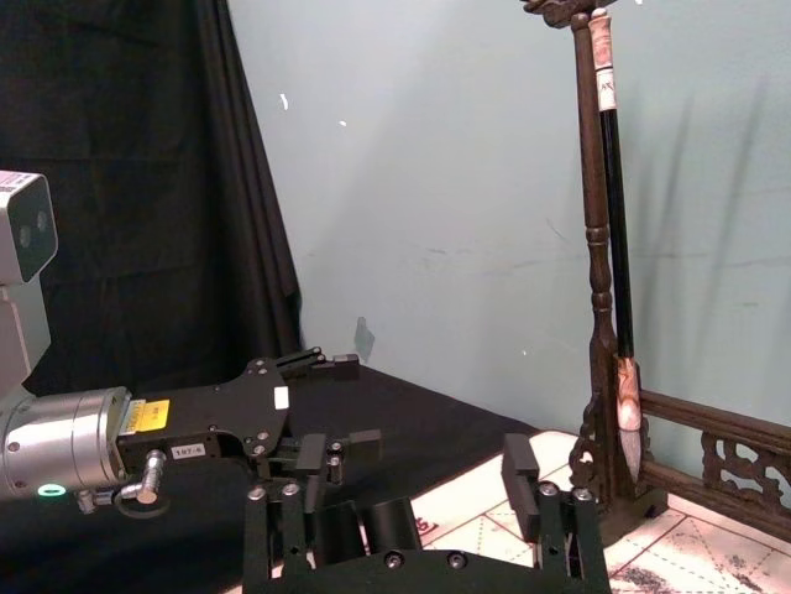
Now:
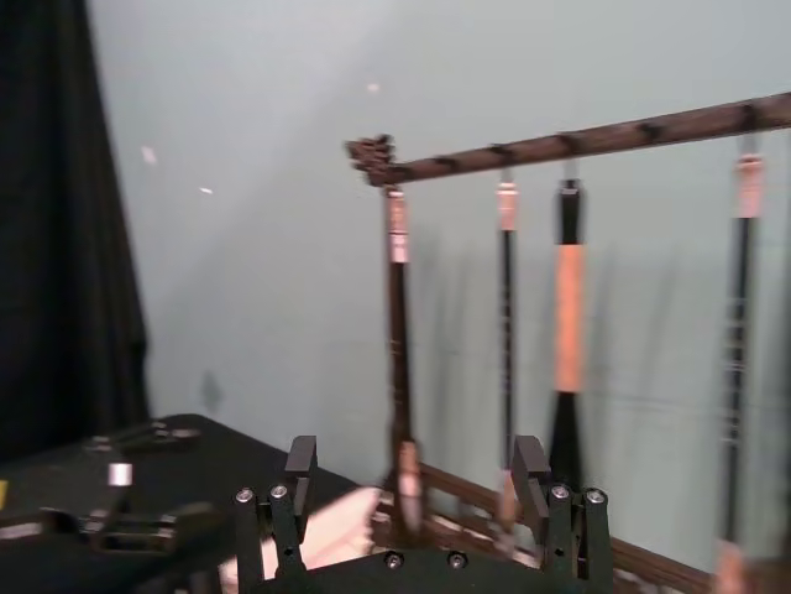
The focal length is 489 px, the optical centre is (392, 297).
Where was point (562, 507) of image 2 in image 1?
on the gripper
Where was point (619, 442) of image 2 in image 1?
out of view
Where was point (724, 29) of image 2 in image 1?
out of view
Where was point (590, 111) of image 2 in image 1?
out of view
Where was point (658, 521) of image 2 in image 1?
out of view
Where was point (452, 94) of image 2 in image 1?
out of view
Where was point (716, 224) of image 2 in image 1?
out of view
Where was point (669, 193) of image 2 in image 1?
out of view
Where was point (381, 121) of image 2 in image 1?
out of view
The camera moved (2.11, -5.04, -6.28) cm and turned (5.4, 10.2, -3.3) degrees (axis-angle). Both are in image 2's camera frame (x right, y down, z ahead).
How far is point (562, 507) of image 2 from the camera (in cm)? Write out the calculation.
Match in image 1: it moves with the camera, so can't triangulate
Depth by eye ≈ 13.1 cm
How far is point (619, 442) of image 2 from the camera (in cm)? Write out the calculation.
Match in image 1: out of view, so can't triangulate
Depth by eye ≈ 39.3 cm
